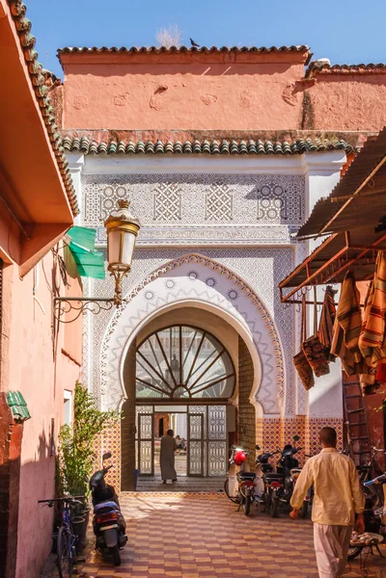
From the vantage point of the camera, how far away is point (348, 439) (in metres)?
11.6

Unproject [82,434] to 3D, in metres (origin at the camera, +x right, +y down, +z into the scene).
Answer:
(-1.43, 1.89, 10.12)

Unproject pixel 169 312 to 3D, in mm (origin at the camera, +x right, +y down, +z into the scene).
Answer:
(-450, 450, 14883)

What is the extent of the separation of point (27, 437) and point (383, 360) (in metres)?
2.82

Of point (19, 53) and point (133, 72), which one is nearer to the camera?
point (19, 53)

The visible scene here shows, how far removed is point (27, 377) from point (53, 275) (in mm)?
1749

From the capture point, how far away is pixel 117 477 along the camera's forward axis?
11617 mm

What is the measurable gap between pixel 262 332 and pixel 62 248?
14.8 ft

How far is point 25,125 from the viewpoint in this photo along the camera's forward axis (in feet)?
14.3

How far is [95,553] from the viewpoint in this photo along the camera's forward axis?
8.19 metres

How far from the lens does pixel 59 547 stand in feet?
21.2

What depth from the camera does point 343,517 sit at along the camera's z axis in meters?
5.45

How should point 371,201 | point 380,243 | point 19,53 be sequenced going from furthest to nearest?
point 380,243
point 371,201
point 19,53

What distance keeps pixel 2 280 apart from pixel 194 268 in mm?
6723

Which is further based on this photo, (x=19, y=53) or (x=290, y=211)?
(x=290, y=211)

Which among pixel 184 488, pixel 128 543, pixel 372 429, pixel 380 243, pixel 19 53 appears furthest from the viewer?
pixel 184 488

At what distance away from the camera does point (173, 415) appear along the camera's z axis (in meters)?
26.0

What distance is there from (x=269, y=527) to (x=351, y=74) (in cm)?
738

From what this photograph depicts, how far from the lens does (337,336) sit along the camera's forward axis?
19.9 feet

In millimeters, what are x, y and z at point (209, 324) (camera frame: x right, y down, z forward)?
(331, 690, 15312)

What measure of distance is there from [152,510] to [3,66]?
8.79m

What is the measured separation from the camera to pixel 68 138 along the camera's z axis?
39.5ft
